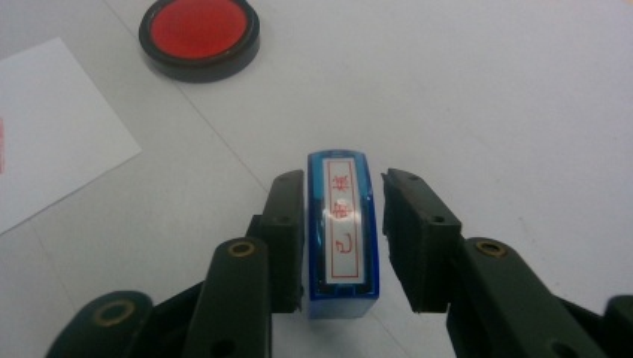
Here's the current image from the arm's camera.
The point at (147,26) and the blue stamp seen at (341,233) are 18.0 cm apart.
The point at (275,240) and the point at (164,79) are 15.2 cm apart.
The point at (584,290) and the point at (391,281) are 8.7 cm apart.
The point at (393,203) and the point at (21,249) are 15.8 cm apart.
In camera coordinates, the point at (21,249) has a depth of 13.9 cm.
